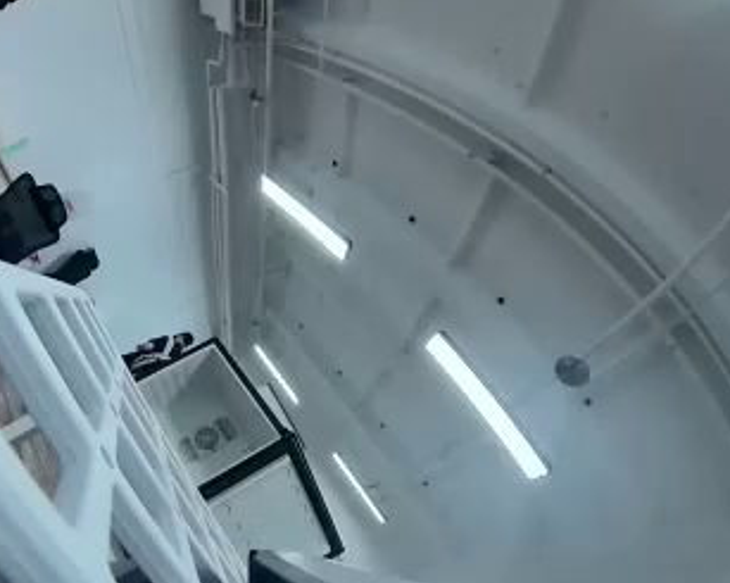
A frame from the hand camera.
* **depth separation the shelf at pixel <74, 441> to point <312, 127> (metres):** 3.5
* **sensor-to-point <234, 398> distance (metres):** 1.0
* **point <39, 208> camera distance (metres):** 1.7
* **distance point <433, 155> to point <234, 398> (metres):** 2.6
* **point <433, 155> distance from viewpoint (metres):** 3.0
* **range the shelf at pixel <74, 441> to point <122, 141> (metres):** 4.0
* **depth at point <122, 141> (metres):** 3.0
